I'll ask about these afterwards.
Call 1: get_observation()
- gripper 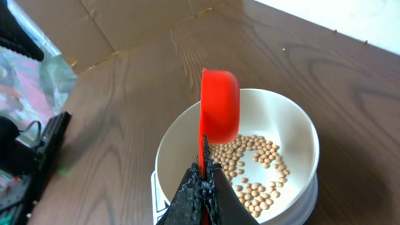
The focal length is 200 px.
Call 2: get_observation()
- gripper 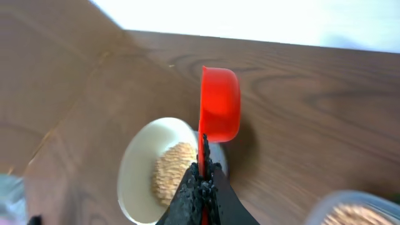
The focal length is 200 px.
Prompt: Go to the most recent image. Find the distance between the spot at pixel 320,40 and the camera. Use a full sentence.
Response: The estimated depth of the spot at pixel 320,40 from the camera is 354 millimeters.

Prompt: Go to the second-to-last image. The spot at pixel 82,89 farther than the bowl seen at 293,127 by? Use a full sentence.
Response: Compared with the bowl seen at 293,127, the spot at pixel 82,89 is farther from the lens by 536 millimeters.

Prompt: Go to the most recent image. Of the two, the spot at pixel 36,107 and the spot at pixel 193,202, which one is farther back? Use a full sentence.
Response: In terms of distance to the camera, between the spot at pixel 36,107 and the spot at pixel 193,202 the larger belongs to the spot at pixel 36,107.

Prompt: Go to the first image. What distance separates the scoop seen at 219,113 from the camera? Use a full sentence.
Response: Judging by eye, the scoop seen at 219,113 is 125 millimeters from the camera.

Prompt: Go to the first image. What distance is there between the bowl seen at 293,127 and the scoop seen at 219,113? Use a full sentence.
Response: The Euclidean distance from the bowl seen at 293,127 to the scoop seen at 219,113 measures 134 millimeters.

